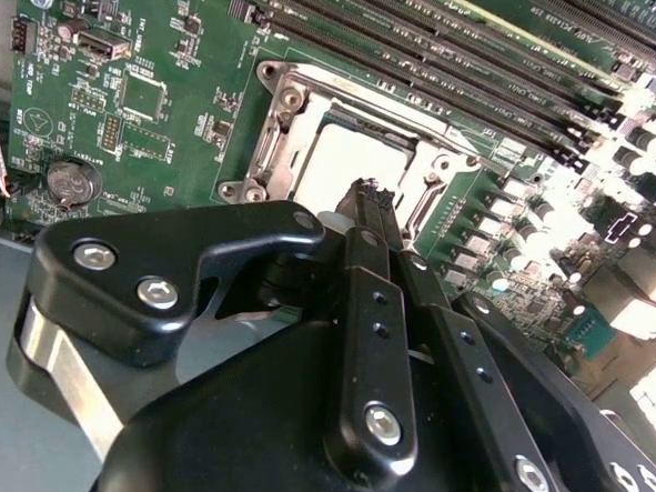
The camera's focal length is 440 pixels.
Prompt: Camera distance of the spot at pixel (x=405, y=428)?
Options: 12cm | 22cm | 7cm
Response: 7cm

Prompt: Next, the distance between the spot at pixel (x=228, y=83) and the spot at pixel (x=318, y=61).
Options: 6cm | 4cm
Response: 4cm

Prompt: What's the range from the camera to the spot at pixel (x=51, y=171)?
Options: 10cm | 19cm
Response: 19cm

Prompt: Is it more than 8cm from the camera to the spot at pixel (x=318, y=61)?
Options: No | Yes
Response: Yes

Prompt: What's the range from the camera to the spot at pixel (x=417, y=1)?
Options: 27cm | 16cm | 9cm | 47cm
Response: 16cm

